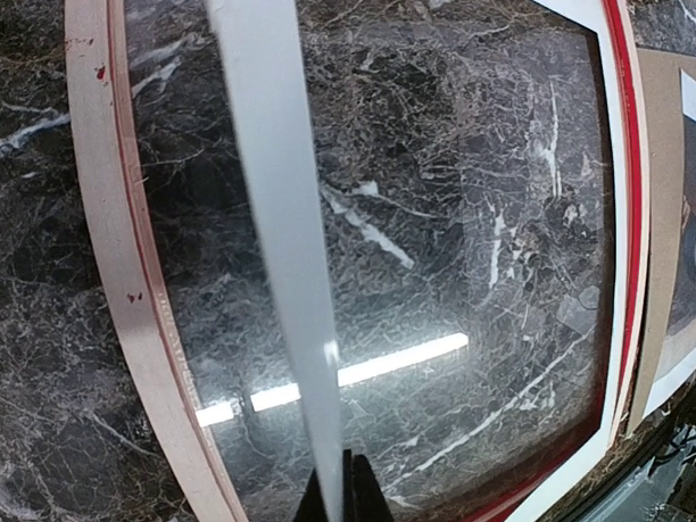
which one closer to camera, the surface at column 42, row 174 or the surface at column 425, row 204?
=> surface at column 42, row 174
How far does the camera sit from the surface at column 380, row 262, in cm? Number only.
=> 17.2
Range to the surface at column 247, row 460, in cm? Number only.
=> 16.4
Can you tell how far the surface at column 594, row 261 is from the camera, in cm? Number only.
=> 24.0
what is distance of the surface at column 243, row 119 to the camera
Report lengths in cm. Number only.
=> 13.4
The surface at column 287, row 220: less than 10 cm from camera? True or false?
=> false
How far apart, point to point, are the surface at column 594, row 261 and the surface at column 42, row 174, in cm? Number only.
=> 31.7
